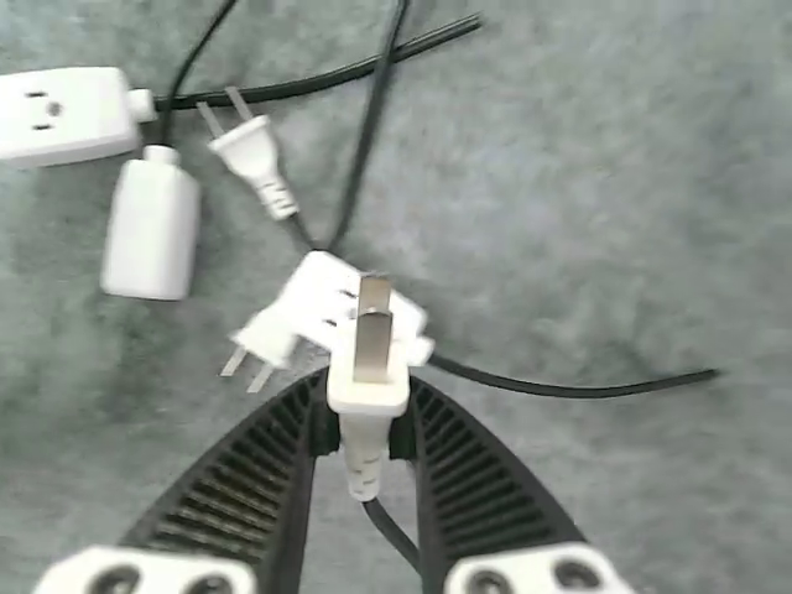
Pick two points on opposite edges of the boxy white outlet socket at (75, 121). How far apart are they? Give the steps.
True size ≈ 3.4 cm
Edges: (70, 68), (80, 162)
Apparent size = √((80 - 70)² + (162 - 68)²) = 95 px
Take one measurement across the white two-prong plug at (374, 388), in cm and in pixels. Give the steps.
True size ≈ 1.7 cm
Edges: (327, 388), (408, 388)
Apparent size = 408 - 327 = 81 px
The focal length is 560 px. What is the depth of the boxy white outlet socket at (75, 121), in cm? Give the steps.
Distance = focal length × true size / apparent size = 560 × 3.4 / 95 = 20.0 cm
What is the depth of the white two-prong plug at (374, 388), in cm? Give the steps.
Distance = focal length × true size / apparent size = 560 × 1.7 / 81 = 11.8 cm
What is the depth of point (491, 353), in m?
0.23
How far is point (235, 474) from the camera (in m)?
0.09
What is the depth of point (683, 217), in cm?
23.1
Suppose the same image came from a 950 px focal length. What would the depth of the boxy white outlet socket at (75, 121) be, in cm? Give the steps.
Distance = focal length × true size / apparent size = 950 × 3.4 / 95 = 34.0 cm
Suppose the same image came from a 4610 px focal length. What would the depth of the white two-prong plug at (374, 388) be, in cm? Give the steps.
Distance = focal length × true size / apparent size = 4610 × 1.7 / 81 = 96.8 cm
